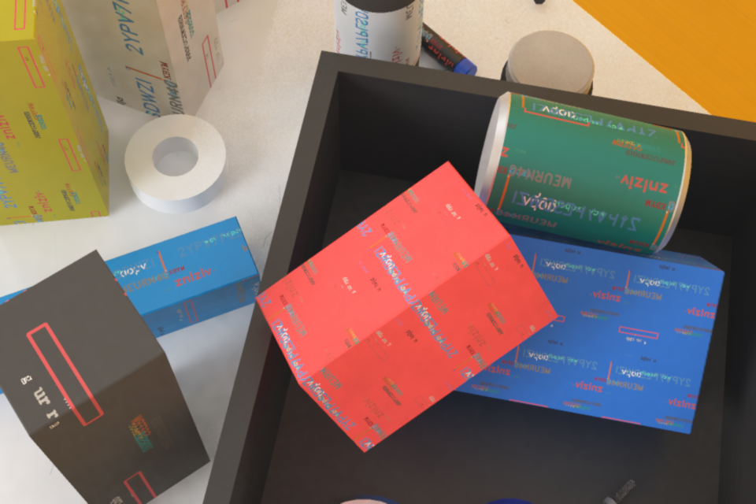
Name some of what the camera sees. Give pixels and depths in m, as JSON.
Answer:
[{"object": "bolt", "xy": [620, 494], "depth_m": 0.683}]

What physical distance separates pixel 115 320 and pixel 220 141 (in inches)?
10.44

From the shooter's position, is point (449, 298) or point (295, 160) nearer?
point (449, 298)

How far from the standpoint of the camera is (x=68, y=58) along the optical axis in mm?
679

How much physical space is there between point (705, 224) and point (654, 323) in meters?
0.15

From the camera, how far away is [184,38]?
74.1cm

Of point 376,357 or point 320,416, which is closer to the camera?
point 376,357

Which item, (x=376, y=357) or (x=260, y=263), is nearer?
(x=376, y=357)

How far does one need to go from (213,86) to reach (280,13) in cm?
8.1

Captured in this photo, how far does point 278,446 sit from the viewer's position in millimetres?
700

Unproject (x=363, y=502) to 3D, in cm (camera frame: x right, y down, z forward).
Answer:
(-0.8, 14.4, 65.0)

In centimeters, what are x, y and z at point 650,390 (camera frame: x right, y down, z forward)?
(15.6, 7.9, 64.6)

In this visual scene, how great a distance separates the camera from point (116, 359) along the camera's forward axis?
1.737ft

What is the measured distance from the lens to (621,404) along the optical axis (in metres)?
0.65

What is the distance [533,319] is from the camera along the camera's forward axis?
58.7 centimetres

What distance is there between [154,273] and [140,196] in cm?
8.4

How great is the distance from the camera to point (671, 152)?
0.62 m

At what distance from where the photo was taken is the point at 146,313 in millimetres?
698
